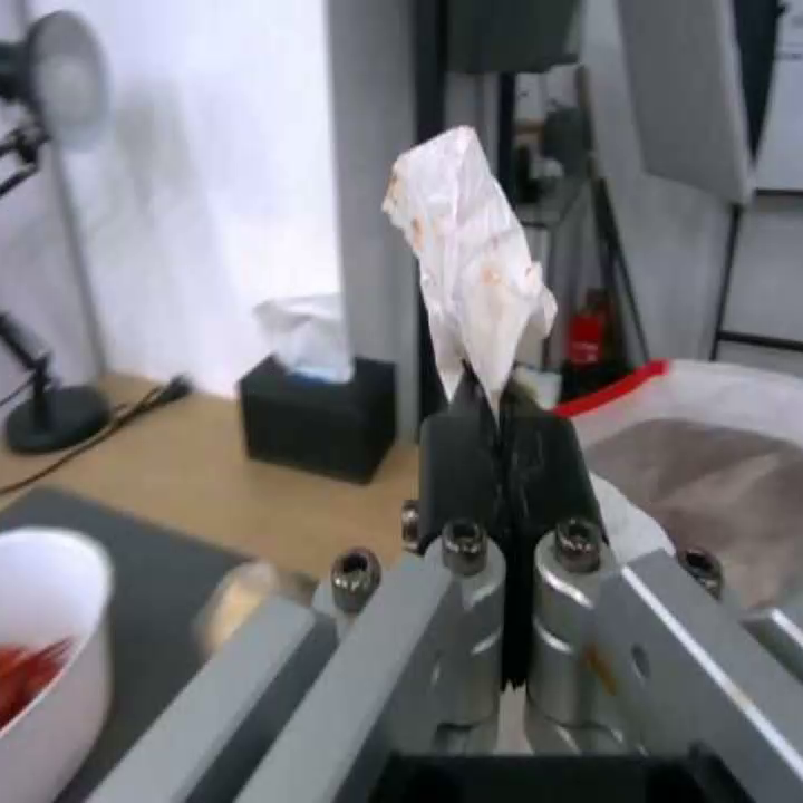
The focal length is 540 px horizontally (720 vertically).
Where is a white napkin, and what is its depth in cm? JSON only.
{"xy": [483, 288], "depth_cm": 12.5}
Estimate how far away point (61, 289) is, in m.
0.987
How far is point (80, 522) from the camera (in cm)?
70.2
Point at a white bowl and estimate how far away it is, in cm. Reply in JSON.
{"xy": [34, 587], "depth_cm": 51.8}
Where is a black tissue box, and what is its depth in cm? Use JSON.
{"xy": [335, 431], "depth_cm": 74.5}
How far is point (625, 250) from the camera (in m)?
2.965
